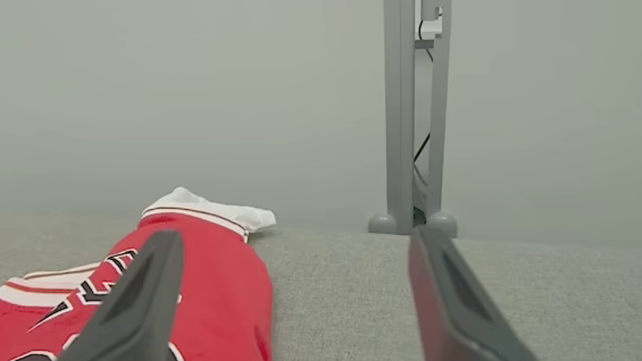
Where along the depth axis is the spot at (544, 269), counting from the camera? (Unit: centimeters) 40 centimeters
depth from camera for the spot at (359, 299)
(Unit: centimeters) 37 centimeters
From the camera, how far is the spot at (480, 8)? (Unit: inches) 25 inches
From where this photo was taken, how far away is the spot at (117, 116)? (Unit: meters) 0.75 meters
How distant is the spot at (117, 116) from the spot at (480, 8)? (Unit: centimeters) 48 centimeters
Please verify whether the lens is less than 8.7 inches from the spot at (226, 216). nope
